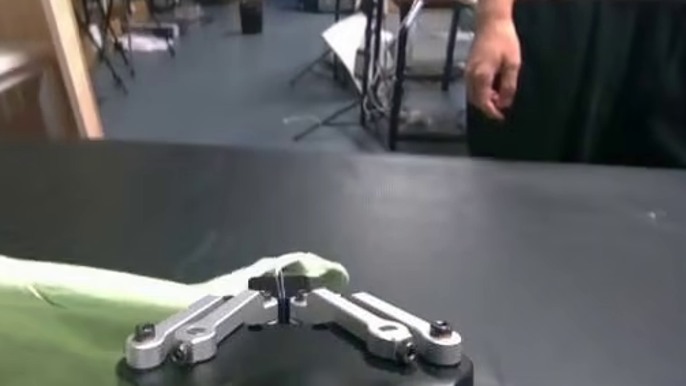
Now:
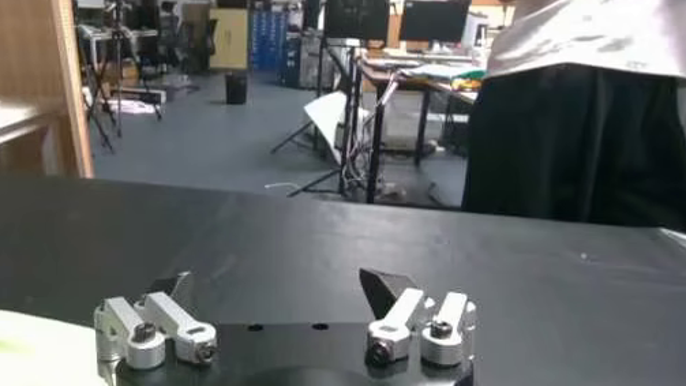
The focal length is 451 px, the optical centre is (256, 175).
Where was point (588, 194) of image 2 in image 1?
[649, 126]
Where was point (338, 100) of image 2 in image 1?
[358, 24]
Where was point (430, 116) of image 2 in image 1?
[460, 36]
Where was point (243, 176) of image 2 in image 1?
[260, 111]
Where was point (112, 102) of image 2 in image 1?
[123, 40]
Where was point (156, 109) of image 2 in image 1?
[168, 45]
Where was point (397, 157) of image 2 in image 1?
[423, 83]
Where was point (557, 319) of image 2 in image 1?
[618, 306]
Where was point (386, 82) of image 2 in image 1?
[410, 1]
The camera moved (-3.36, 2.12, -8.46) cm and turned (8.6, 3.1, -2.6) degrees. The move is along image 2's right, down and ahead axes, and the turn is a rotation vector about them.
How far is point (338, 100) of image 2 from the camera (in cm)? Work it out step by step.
Match in image 1: (358, 24)
Lens distortion: small
Without the rotation = (358, 24) rotated by (-8.6, -3.1, 2.6) degrees = (334, 101)
Parallax in x = 334 - 338 = -4 px, too small to triangulate
Estimated depth ≈ 346.3 cm
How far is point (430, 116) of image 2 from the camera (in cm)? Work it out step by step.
Match in image 1: (460, 36)
Lens distortion: small
Without the rotation = (460, 36) rotated by (-8.6, -3.1, 2.6) degrees = (430, 118)
Parallax in y = 118 - 116 = 2 px, too small to triangulate
Estimated depth ≈ 403.6 cm
